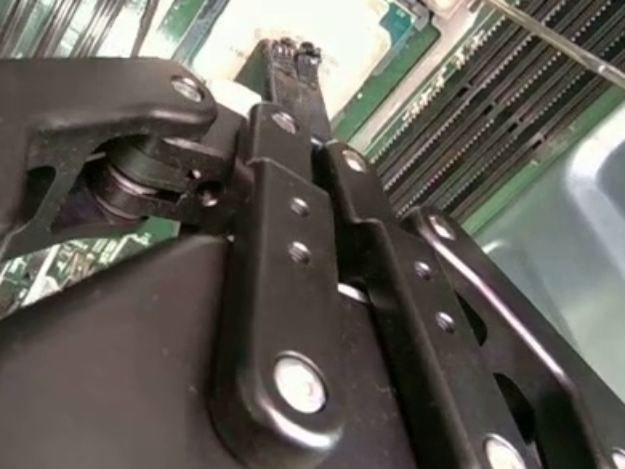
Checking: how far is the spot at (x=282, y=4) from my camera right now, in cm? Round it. Roughly 16 cm from the viewpoint.
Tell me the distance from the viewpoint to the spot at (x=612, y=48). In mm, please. Somewhere near 186 mm.
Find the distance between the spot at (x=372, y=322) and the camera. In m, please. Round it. Depth: 0.10 m.
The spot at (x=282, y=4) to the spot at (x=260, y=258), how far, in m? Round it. It's about 0.10 m.
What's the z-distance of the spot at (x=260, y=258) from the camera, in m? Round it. Roughly 0.08 m from the viewpoint.
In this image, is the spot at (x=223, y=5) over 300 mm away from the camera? No.
